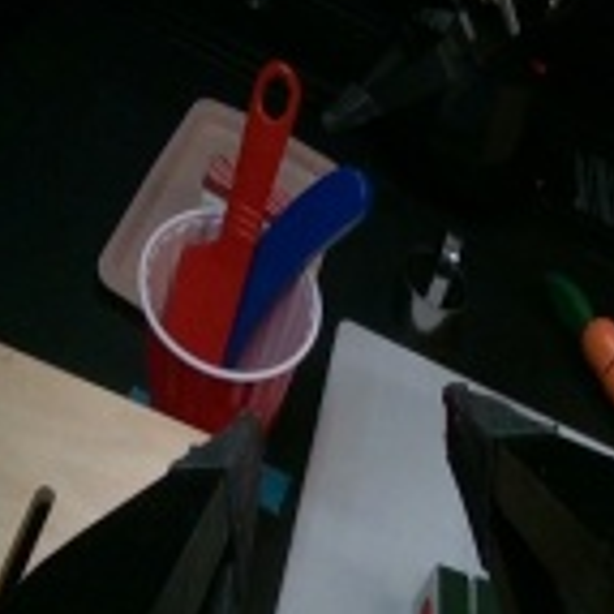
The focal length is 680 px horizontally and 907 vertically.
Between the spot at pixel 139,221 and the cup at 285,341, what's the distance? Answer in a sentence. Answer: They're about 171 millimeters apart.
Between the spot at pixel 358,148 and the spot at pixel 491,255, what's the distance? Answer in a sentence. Answer: They're about 140 millimeters apart.
Between the spot at pixel 367,298 and the spot at pixel 337,508, what's the distance? Answer in a sentence. Answer: They're about 147 millimeters apart.
Between the spot at pixel 49,508 and the spot at pixel 135,75, what's the distance? Answer in a sentence. Answer: They're about 380 millimeters apart.
Work out how far the cup at 285,341 is from the camera's viewpoint. Answer in a sentence. Answer: It's 373 millimeters away.
I need to know: is the spot at pixel 367,298 nearer the camera than the spot at pixel 337,508 is? Answer: no
Camera-to-spot at pixel 49,508 range? Tell me briefly. Answer: Around 266 millimeters.
Compare the depth of the spot at pixel 139,221 and the spot at pixel 358,148; which is closer to the camera? Answer in a sentence. Answer: I'd say the spot at pixel 139,221.
